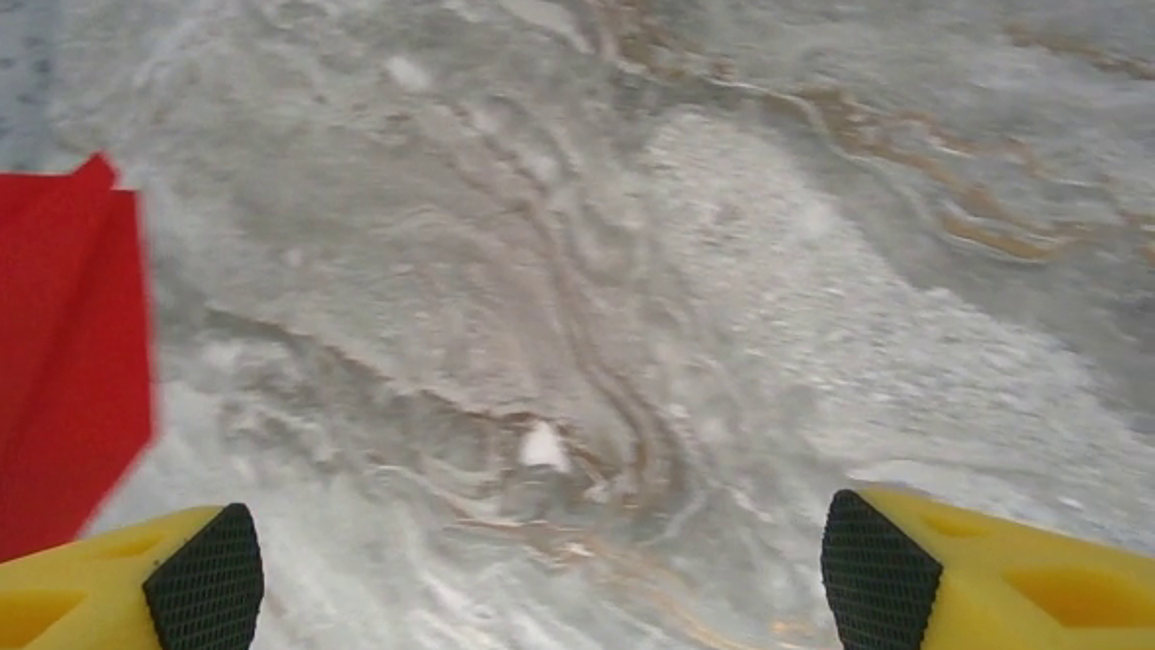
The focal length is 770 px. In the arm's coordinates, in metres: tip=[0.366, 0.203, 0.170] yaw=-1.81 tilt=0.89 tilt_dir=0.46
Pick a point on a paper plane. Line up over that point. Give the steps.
Paper plane: at (20, 343)
Going straight down, the gripper lands at: (885, 449)
Error right in the picture ≈ -0.233 m
Error up in the picture ≈ 0.036 m
Picture right, in the arm's axes = (cos(yaw), sin(yaw)) = (cos(-1.81), sin(-1.81)) = (-0.237, -0.972)
Picture up, in the arm's axes = (-sin(yaw), cos(yaw)) = (0.972, -0.237)
Move = error right * picture right + error up * picture up = -0.233 * (-0.237, -0.972) + 0.036 * (0.972, -0.237) = (0.090, 0.218) m
New position = tip + move = (0.366, 0.203) + (0.090, 0.218) = (0.456, 0.421) m
Distance to move = sqrt(0.090^2 + 0.218^2) = 0.236 m
Lined up to begin with (within 0.02 m)? 0.236 >= 0.02, so no
